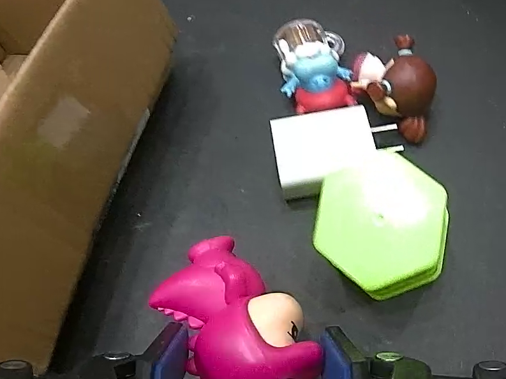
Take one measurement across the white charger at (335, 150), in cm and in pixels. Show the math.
Physical span: about 4.7 cm
Edges: (276, 159), (375, 144)
Span in pixels = sqrt((375 - 276)^2 + (159 - 144)^2) = 100 px
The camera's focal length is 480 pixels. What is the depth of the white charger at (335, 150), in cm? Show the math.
Distance from the camera = focal length * physical span / span in pixels = 480 * 4.7 / 100 = 22.6 cm
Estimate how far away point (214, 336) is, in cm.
13.1
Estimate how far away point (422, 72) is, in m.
0.215
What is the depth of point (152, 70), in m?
0.229
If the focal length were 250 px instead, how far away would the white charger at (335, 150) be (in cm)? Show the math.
Distance from the camera = focal length * physical span / span in pixels = 250 * 4.7 / 100 = 11.8 cm
